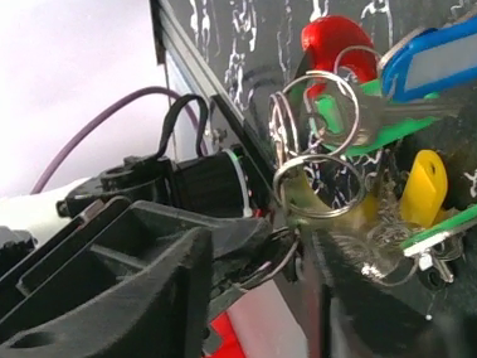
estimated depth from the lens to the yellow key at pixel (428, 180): 0.222 metres.
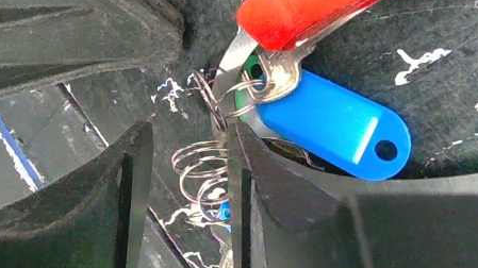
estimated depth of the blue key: 0.133 metres.
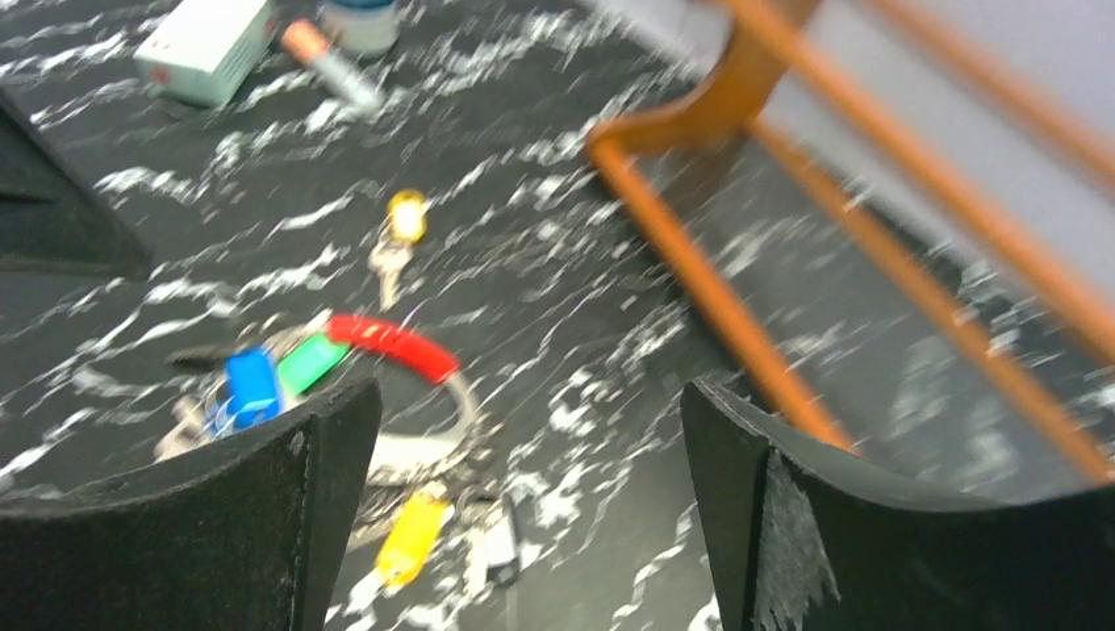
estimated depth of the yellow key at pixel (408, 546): 0.285 metres.
